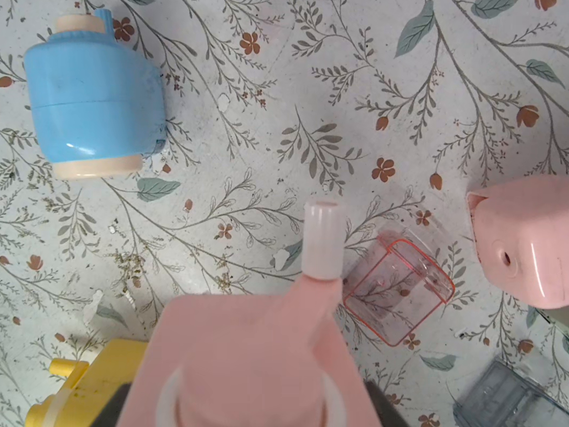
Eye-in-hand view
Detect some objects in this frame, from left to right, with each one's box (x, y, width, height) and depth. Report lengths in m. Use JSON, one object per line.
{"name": "blue toy kettle", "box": [24, 9, 142, 171], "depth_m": 0.183}
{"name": "clear red-rimmed plastic cup", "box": [343, 220, 112, 126], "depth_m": 0.275}

